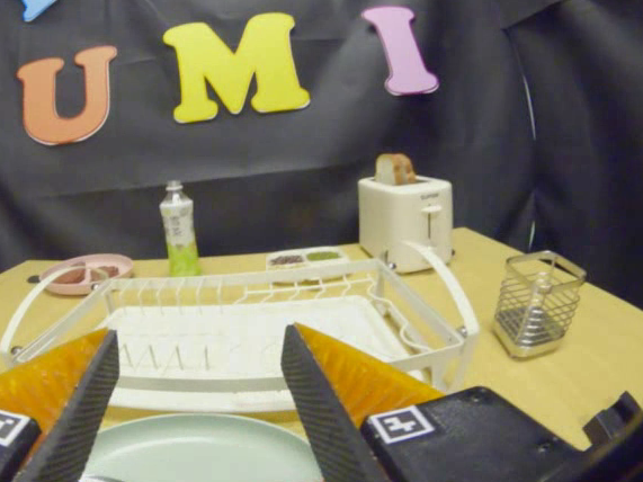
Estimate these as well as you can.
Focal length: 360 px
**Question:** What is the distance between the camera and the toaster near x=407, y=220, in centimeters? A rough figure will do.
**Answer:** About 60 centimeters

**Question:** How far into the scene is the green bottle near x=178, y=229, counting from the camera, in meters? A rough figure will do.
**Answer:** About 0.60 meters

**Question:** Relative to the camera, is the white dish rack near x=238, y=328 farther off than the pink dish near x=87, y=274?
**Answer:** No

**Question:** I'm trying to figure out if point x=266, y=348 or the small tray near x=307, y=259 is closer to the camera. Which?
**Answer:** Point x=266, y=348

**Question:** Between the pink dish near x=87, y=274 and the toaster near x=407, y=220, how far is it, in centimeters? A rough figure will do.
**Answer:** About 64 centimeters

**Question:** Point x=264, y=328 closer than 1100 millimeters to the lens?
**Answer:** Yes

